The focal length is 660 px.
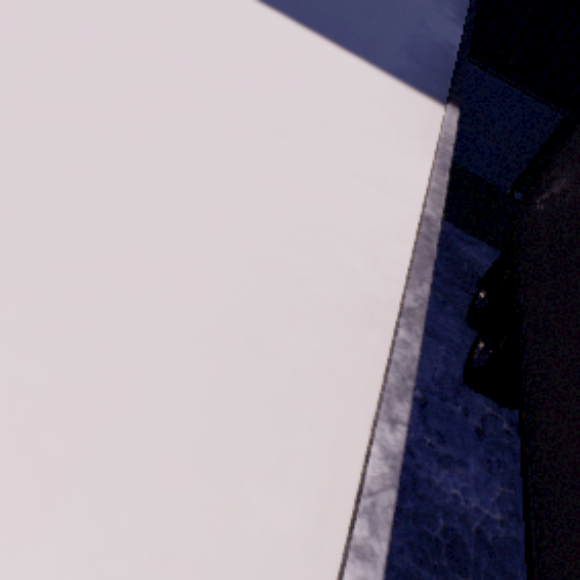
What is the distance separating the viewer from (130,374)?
1049 mm

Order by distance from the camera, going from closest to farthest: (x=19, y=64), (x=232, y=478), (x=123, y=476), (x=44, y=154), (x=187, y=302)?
1. (x=123, y=476)
2. (x=232, y=478)
3. (x=187, y=302)
4. (x=44, y=154)
5. (x=19, y=64)

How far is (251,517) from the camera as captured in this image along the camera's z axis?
0.96 metres

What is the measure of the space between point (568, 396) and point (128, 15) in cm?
488

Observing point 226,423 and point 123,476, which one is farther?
point 226,423

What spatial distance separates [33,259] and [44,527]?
1.55 ft

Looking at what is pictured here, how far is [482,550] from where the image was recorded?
6646 mm

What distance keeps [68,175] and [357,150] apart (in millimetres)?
997

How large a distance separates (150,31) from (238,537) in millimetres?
1656

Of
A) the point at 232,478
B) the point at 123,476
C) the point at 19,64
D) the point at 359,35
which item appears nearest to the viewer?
the point at 123,476

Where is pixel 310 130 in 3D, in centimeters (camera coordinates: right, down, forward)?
(7, -51, 201)

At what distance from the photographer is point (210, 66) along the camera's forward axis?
80.5 inches

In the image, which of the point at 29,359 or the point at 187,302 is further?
the point at 187,302

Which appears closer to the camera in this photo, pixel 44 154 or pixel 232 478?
pixel 232 478

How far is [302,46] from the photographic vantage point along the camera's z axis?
2.60 metres

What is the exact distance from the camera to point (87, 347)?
1.05 metres

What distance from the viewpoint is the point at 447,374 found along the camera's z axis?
27.6ft

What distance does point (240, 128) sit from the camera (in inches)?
71.7

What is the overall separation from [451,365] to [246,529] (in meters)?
7.95

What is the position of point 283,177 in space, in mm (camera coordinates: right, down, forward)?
(-12, -306, 1717)

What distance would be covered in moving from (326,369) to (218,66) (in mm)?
1243

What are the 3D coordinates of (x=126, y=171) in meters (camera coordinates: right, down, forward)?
(-0.35, -0.27, 1.44)

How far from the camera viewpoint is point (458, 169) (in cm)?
1016
